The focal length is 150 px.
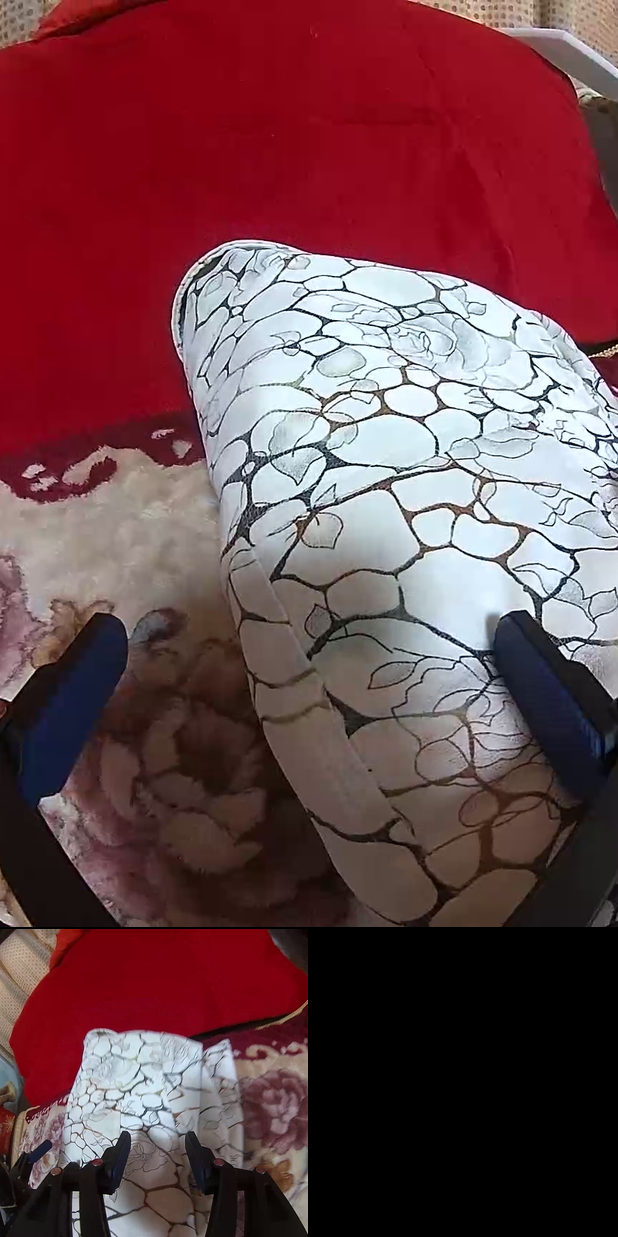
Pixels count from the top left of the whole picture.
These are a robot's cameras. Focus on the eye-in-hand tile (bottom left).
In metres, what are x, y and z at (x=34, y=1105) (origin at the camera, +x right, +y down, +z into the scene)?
(-0.644, 0.101, 0.585)

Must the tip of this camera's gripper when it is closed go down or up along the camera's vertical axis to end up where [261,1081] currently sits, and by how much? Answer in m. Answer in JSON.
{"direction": "up", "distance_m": 0.053}

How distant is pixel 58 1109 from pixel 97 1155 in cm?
32.6

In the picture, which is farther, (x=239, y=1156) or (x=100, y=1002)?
(x=100, y=1002)

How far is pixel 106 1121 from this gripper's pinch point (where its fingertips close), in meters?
0.069

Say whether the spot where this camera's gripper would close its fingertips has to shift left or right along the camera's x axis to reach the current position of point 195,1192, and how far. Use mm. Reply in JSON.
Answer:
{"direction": "right", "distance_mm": 34}

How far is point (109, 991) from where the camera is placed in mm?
286

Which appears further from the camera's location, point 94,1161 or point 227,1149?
point 227,1149

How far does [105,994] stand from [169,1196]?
1.283ft

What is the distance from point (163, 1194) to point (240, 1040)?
24.8 cm

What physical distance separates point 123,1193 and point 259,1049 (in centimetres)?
26.4

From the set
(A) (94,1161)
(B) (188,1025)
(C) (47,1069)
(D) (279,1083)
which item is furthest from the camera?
(C) (47,1069)

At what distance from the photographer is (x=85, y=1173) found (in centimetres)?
6.2

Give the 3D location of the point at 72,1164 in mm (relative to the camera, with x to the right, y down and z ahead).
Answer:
(-56, 53, 76)

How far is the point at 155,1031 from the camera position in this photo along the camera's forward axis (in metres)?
0.280

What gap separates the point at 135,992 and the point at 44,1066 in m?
0.440

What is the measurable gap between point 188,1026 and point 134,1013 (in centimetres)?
11.8

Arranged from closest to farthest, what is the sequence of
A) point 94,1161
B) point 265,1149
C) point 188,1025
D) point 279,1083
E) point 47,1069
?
point 94,1161, point 265,1149, point 279,1083, point 188,1025, point 47,1069

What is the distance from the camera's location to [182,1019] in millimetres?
255

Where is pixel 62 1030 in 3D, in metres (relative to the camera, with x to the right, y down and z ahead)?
(-0.282, -0.168, 0.365)

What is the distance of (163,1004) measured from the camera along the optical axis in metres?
0.259

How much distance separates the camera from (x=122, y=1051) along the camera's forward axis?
19.5 centimetres

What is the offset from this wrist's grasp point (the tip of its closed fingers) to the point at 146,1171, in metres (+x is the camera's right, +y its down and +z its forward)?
(-0.010, 0.032, -0.011)

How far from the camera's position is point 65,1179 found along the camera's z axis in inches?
2.37

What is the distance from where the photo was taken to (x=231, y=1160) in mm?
113

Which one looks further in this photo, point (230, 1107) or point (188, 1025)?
point (188, 1025)

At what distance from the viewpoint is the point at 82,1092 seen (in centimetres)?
18.6
